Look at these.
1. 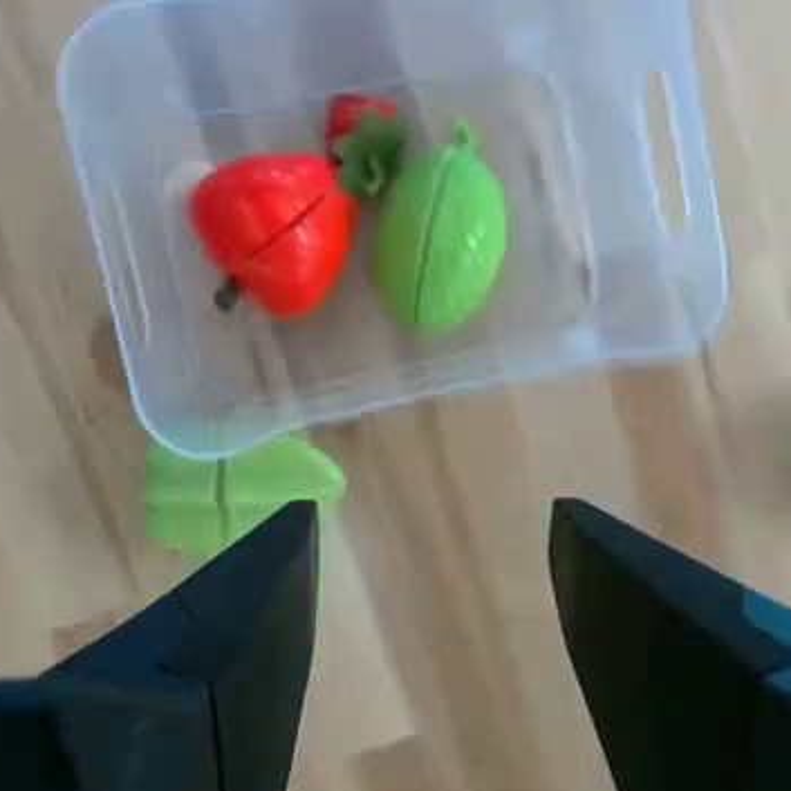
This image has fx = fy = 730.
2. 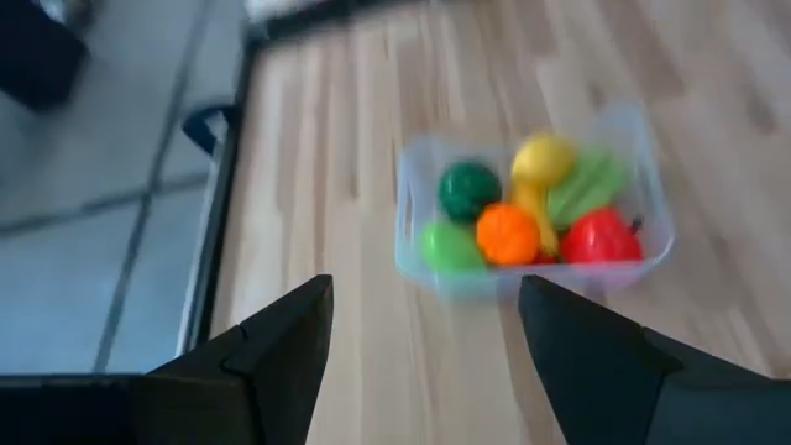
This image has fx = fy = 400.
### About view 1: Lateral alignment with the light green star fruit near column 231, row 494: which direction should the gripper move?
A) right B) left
B) left

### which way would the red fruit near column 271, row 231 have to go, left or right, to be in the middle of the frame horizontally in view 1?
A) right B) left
A) right

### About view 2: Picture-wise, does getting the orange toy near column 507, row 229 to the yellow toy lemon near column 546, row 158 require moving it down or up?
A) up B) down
A) up

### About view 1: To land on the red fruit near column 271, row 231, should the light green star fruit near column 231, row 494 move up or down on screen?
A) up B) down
A) up

